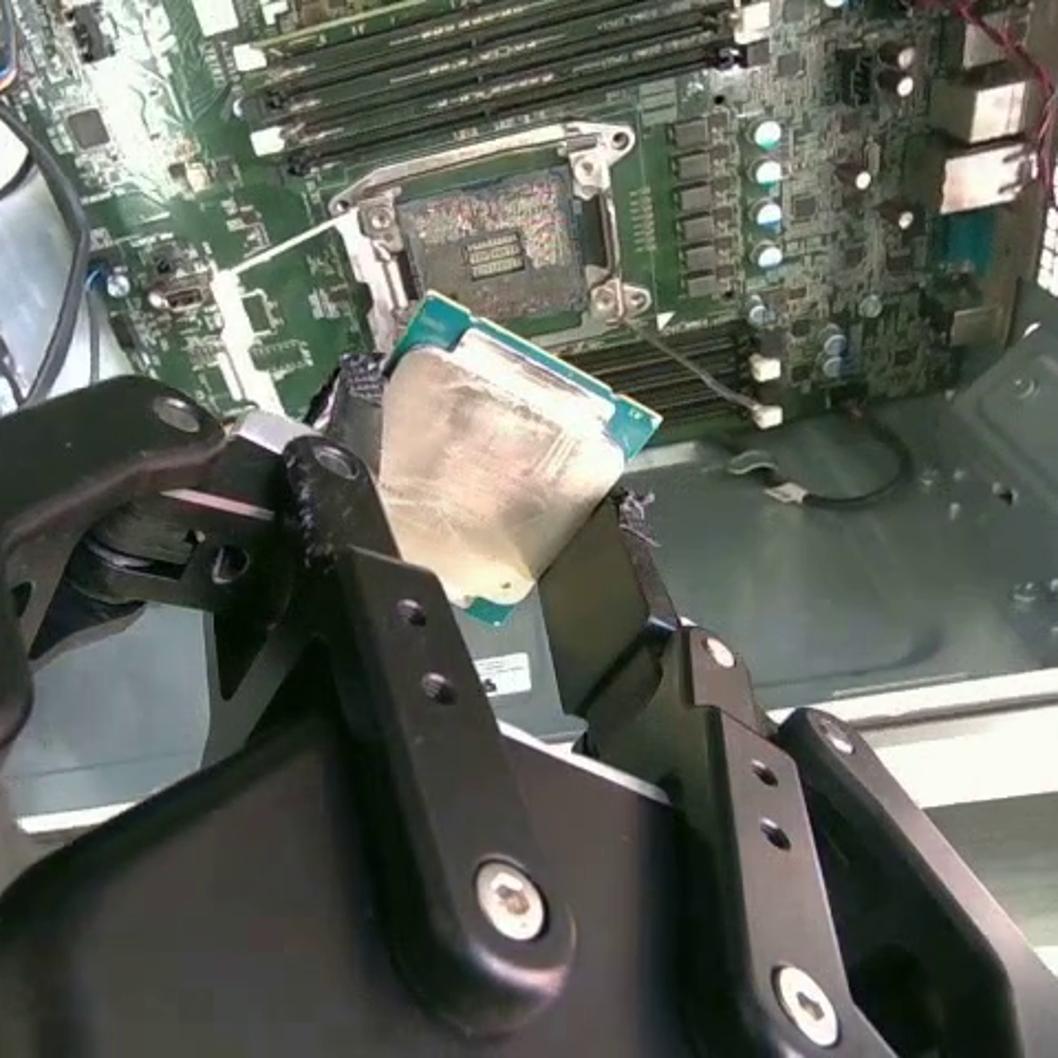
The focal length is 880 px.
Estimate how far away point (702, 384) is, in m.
0.33
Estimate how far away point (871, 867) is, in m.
0.10
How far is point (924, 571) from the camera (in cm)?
26.4
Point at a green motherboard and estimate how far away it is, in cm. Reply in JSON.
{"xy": [765, 188], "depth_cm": 29.0}
